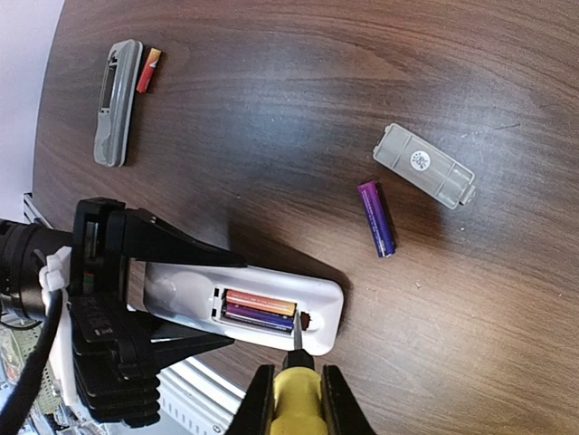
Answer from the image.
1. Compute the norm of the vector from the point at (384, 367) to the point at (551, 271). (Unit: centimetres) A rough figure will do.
12 cm
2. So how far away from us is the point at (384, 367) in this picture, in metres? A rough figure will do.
0.18 m
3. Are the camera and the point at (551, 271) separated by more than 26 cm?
no
